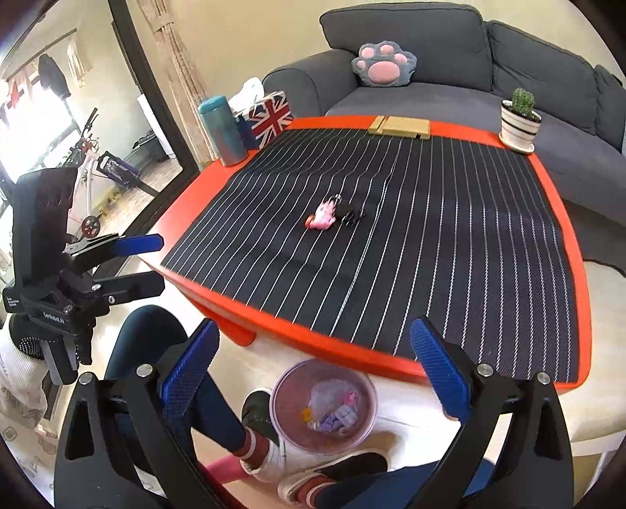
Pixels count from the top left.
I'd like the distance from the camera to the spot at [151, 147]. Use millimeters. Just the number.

2108

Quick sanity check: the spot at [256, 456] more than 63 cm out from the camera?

no

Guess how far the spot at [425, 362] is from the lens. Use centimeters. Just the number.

9.1

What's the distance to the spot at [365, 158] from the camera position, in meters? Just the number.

0.387

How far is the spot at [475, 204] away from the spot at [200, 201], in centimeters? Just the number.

47.1

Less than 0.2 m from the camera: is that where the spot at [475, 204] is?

no

